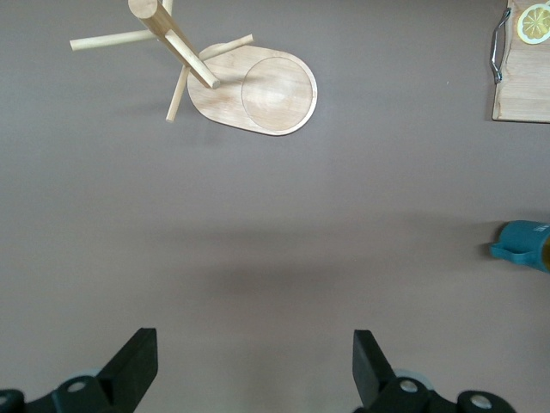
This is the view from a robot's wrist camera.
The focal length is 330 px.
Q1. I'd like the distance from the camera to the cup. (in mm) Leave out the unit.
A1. 541

